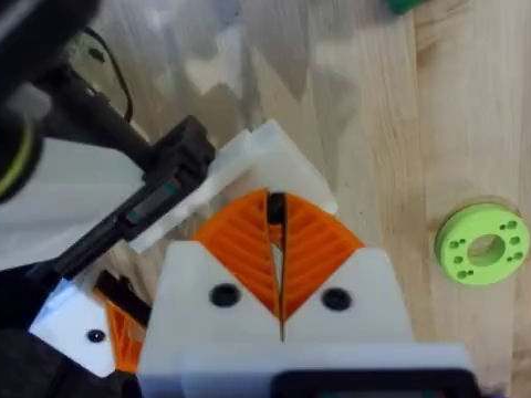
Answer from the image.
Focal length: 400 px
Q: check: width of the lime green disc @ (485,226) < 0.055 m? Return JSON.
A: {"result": false}
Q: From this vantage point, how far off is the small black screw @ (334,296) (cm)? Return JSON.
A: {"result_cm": 14.0}
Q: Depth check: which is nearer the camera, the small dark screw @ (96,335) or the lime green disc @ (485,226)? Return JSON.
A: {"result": "small dark screw"}
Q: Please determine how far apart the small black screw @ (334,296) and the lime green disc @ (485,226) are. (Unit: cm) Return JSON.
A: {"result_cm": 31.1}
